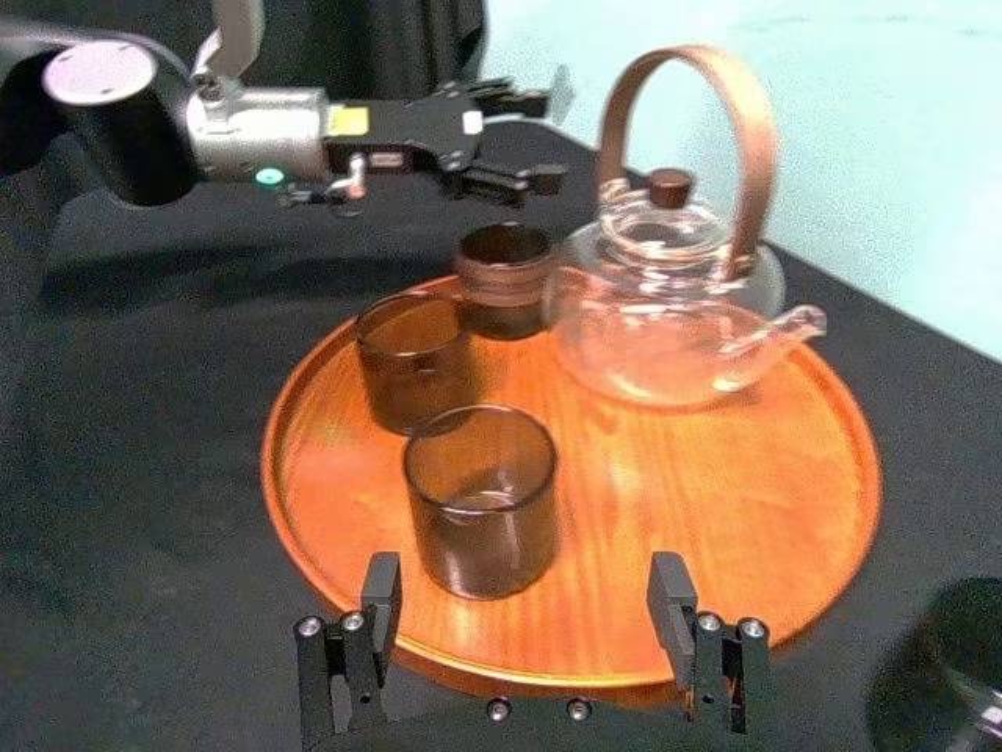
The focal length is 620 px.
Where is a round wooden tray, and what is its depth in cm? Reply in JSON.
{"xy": [756, 484], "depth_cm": 31.5}
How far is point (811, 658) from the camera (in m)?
0.25
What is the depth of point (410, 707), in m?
0.24
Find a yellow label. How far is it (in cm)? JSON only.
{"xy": [349, 121], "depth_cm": 38.4}
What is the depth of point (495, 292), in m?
0.40
